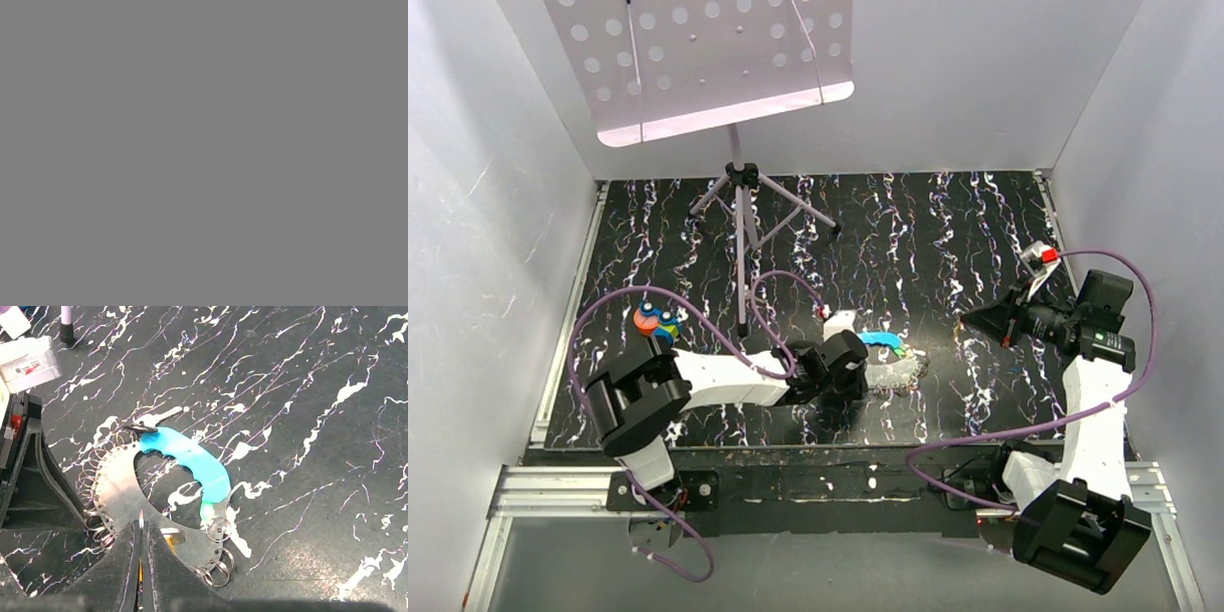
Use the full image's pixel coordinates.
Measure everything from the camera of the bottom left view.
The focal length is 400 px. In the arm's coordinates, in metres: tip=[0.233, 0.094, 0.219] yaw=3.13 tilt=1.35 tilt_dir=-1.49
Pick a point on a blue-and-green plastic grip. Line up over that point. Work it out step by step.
Blue-and-green plastic grip: at (193, 460)
Where the gripper would land: (240, 609)
Gap right in the image ≈ -0.030 m
Gap up in the image ≈ 0.139 m
Image right, in the arm's axes = (cos(yaw), sin(yaw)) = (cos(3.13), sin(3.13)) = (-1.000, 0.012)
Image up, in the arm's axes = (-sin(yaw), cos(yaw)) = (-0.012, -1.000)
Move = gap right × image right + gap up × image up = -0.030 × (-1.000, 0.012) + 0.139 × (-0.012, -1.000) = (0.028, -0.139) m
Goal = tip + move = (0.233, 0.094) + (0.028, -0.139) = (0.261, -0.045) m
Distance to move = √(0.028² + (-0.139)²) = 0.142 m
Lined up to begin with (within 0.02 m)? 0.142 ≥ 0.02, so no
